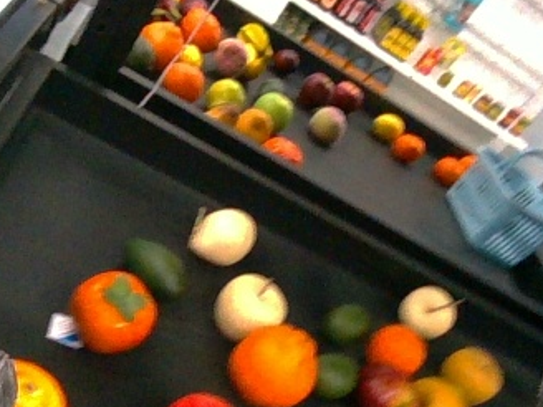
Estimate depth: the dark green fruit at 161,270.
30.4 in

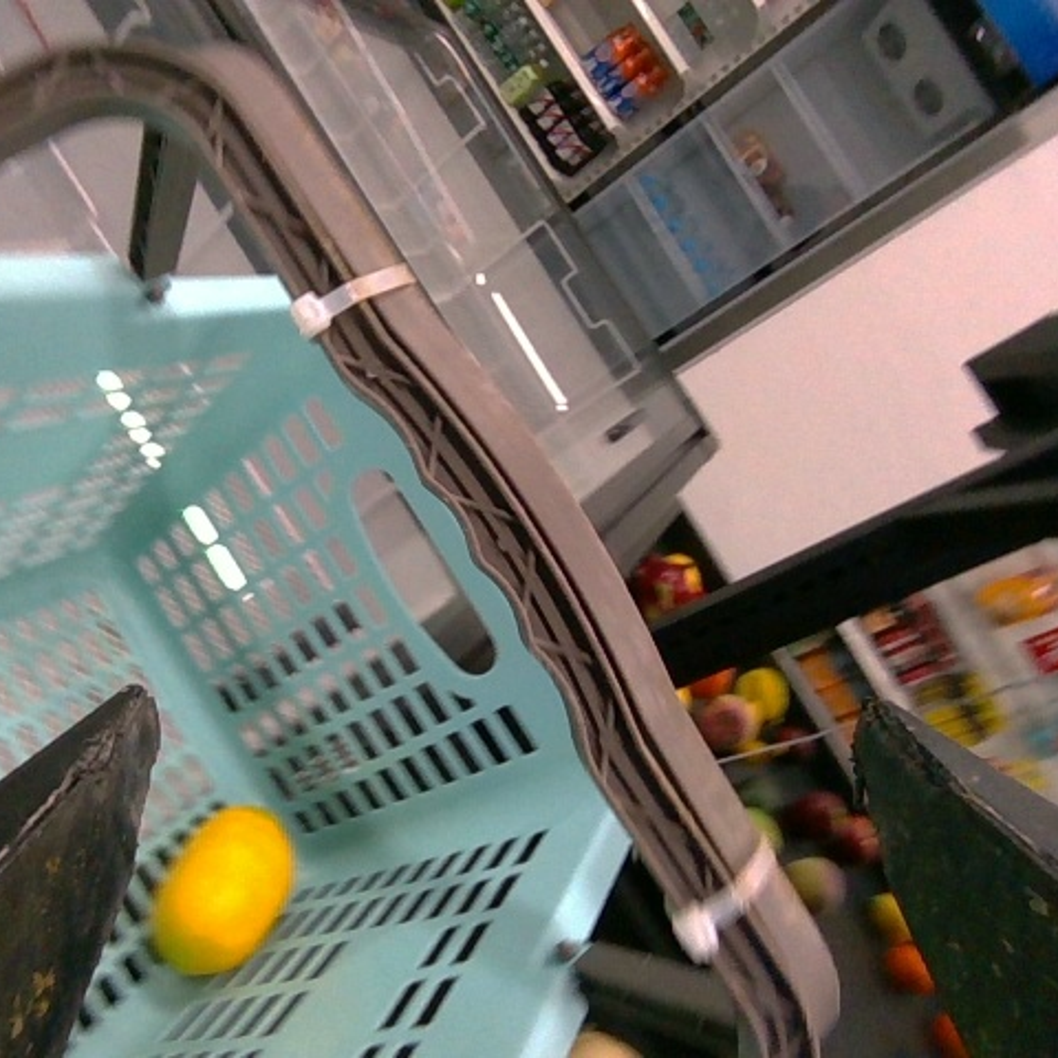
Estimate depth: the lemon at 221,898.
14.9 in

